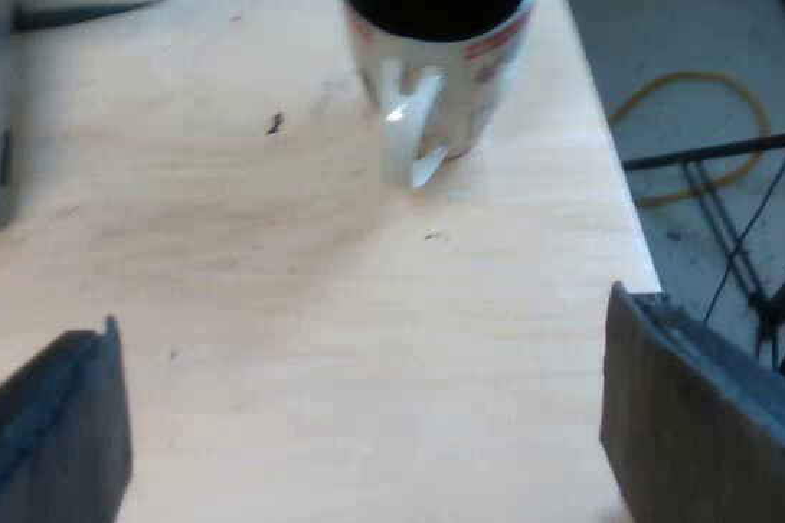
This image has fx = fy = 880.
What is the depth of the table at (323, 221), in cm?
42.3
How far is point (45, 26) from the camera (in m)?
0.51
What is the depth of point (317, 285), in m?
0.40
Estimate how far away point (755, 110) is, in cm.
131.6
